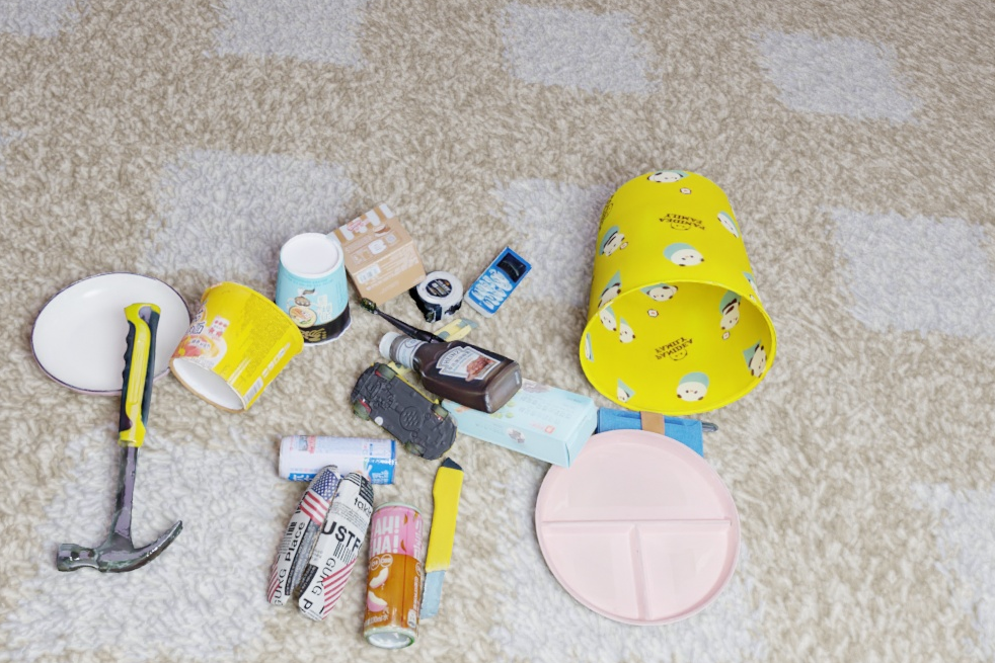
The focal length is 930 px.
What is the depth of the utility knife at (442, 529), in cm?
105.0
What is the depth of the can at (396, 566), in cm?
99.6
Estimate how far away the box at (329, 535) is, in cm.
100.6
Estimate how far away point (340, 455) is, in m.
1.052
